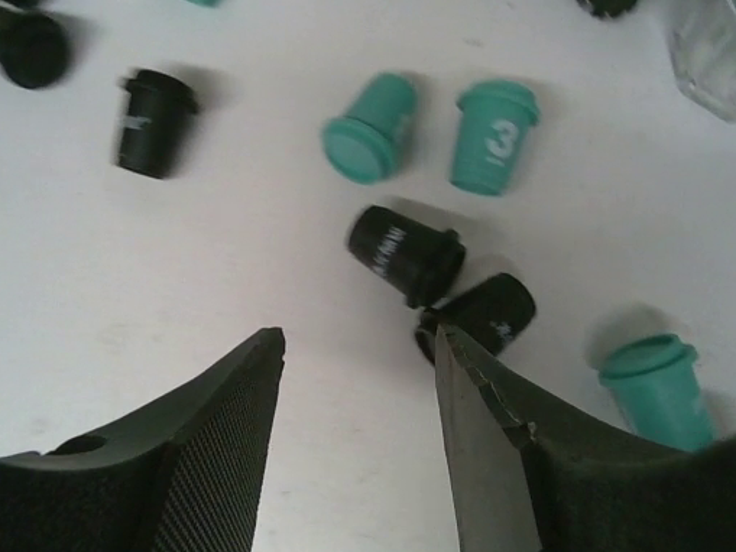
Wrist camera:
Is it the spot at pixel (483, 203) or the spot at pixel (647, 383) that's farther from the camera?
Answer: The spot at pixel (483, 203), it's more distant.
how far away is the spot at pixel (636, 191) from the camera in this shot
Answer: I'd say 0.26 metres.
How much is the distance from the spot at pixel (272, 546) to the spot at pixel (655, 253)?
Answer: I get 0.21 metres.
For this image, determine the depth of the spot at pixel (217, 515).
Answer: I'd say 0.09 metres.
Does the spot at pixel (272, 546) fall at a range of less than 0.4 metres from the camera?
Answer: yes
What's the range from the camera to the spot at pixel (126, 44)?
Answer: Its depth is about 0.29 metres.
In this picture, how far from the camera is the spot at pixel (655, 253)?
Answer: Estimated at 0.25 metres.
